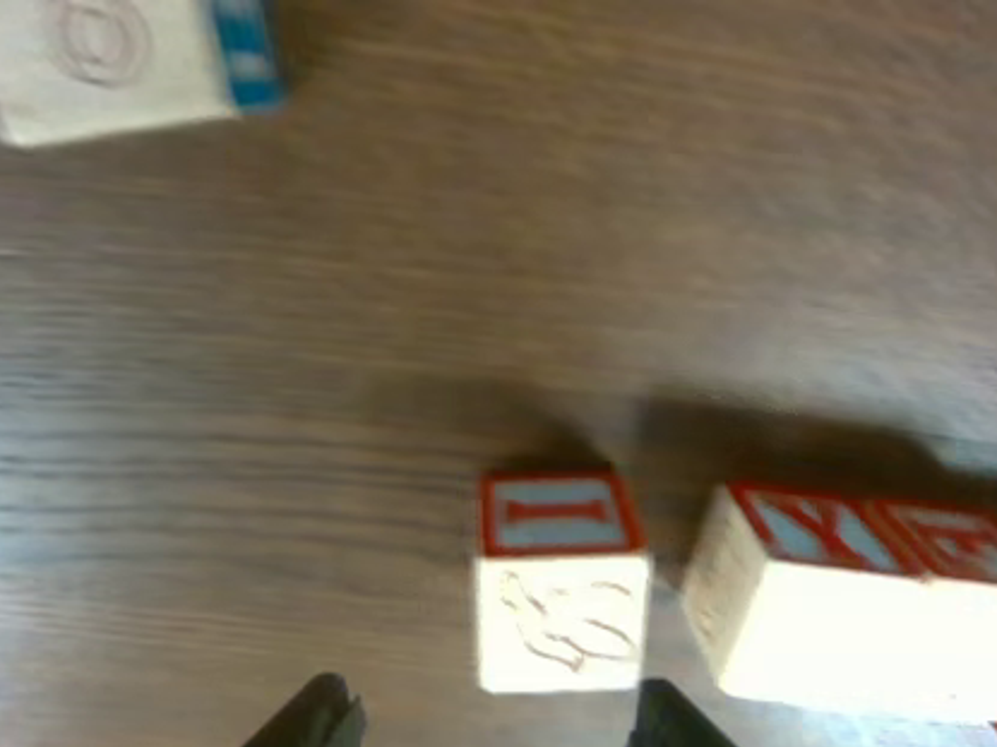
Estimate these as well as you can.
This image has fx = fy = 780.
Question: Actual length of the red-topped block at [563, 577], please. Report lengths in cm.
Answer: 4.2 centimeters or so.

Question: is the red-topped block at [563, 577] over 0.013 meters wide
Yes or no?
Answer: yes

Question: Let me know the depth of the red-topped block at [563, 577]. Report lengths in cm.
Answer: Estimated at 13.3 centimeters.

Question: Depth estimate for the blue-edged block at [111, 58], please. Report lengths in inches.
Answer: Depth: 3.8 inches.

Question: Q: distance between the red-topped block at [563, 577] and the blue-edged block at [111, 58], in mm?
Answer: Just about 100 millimeters.

